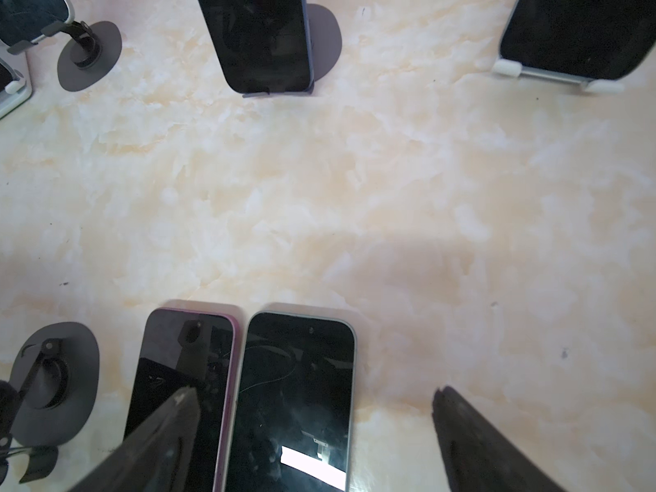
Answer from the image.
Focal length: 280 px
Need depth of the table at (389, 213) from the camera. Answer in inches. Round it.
About 7 in.

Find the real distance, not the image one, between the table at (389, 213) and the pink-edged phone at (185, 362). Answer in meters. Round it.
About 0.17 m.

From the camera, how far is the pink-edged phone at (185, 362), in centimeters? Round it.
About 18 cm.

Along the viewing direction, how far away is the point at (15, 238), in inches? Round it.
About 10 in.

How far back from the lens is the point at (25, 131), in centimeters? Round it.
About 28 cm.

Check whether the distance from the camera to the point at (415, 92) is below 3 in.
No.

